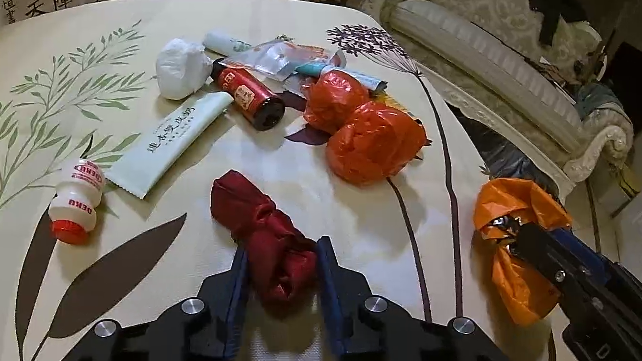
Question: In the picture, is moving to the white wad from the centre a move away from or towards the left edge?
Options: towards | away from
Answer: towards

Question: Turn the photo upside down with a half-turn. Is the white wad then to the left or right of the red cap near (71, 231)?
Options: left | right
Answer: left

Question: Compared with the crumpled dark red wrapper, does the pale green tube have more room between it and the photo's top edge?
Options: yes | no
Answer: no

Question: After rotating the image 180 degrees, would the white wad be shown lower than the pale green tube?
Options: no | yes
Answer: yes

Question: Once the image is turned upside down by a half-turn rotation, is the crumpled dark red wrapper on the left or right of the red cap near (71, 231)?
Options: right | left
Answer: left

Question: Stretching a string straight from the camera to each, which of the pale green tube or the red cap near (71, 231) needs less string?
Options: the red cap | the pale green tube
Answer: the red cap

